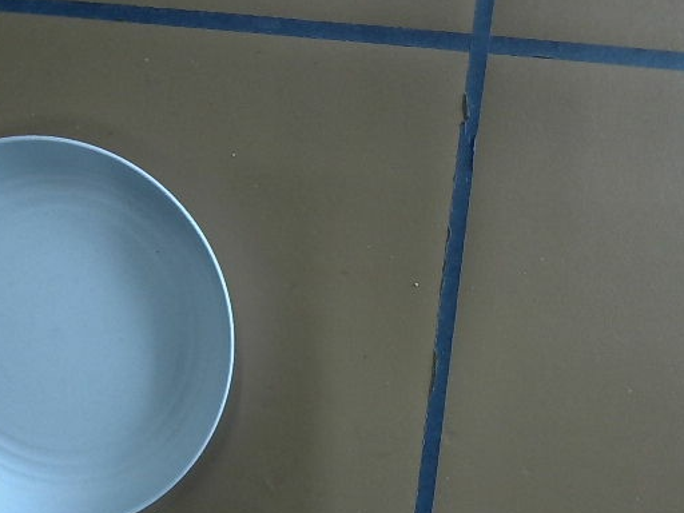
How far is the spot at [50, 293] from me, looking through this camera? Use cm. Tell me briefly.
The camera is separated from the spot at [50, 293] by 37.2 cm.
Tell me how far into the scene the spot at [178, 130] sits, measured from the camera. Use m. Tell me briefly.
In camera coordinates, the spot at [178, 130] has a depth of 0.368 m.
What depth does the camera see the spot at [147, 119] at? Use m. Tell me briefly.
The spot at [147, 119] lies at roughly 0.369 m from the camera.
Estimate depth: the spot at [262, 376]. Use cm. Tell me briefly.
The range from the camera to the spot at [262, 376] is 37.4 cm.
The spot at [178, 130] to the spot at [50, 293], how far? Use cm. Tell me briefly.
distance from the spot at [178, 130] to the spot at [50, 293] is roughly 12.5 cm
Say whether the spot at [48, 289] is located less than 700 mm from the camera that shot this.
yes
